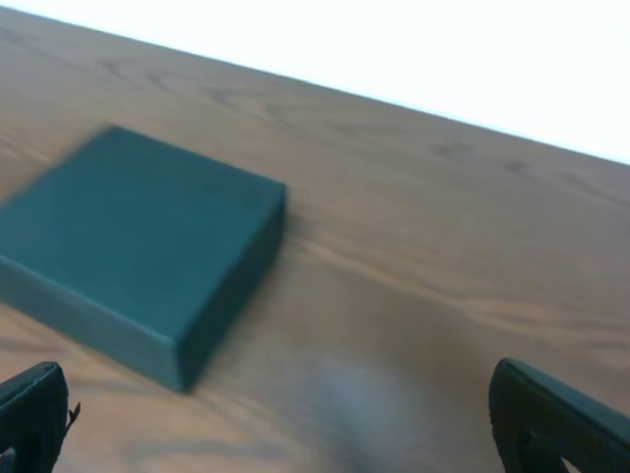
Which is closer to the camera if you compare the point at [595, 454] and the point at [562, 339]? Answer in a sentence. From the camera's viewpoint, the closer of the point at [595, 454] and the point at [562, 339] is the point at [595, 454].
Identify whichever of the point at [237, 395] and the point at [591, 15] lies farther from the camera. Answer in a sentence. Of the point at [237, 395] and the point at [591, 15], the camera is farther from the point at [591, 15].
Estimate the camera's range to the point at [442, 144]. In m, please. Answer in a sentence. In camera coordinates, the point at [442, 144] has a depth of 0.618 m.
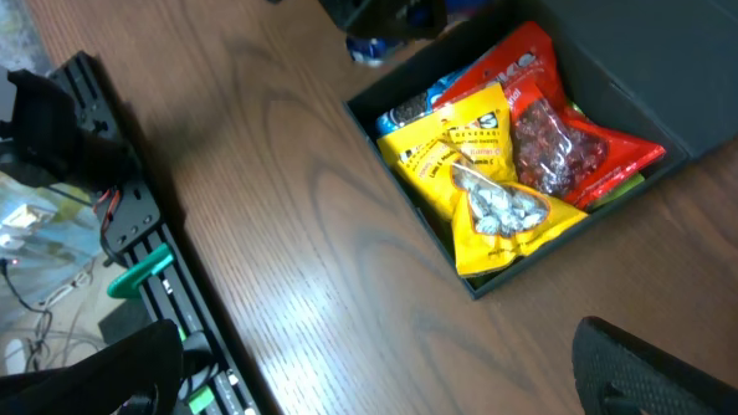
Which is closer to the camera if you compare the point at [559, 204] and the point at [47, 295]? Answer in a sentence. From the camera's viewpoint, the closer of the point at [559, 204] and the point at [47, 295] is the point at [559, 204].
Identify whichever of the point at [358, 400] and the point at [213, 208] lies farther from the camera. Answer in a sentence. Of the point at [358, 400] and the point at [213, 208], the camera is farther from the point at [213, 208].
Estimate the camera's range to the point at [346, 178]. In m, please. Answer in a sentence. In camera coordinates, the point at [346, 178] has a depth of 0.422 m.
